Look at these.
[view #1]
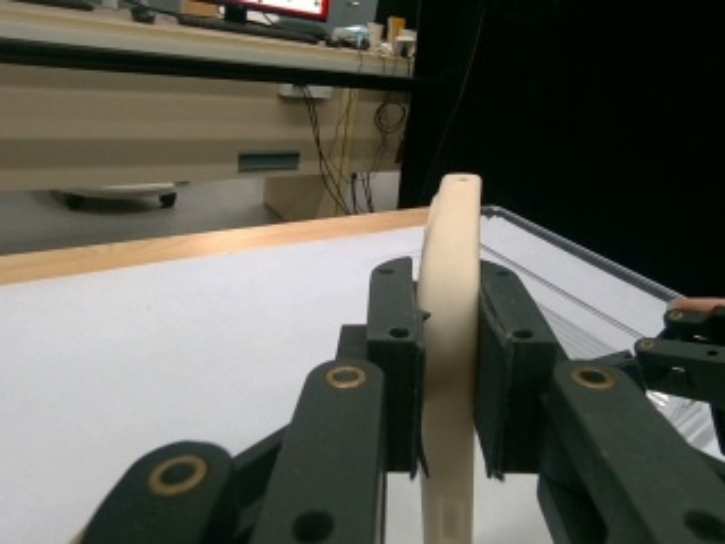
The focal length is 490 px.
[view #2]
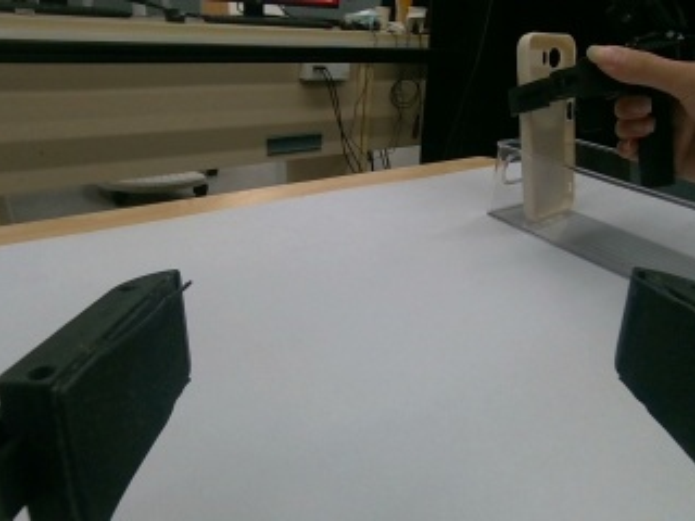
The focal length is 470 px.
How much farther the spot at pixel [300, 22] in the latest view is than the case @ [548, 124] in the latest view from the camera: 1.21 meters.
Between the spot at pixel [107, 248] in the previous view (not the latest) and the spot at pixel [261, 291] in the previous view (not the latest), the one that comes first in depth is the spot at pixel [261, 291] in the previous view (not the latest).
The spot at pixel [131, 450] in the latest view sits 0.07 meters from the camera.
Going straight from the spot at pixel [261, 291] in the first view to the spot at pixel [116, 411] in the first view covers 0.17 meters.
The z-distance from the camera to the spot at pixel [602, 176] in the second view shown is 0.43 meters.
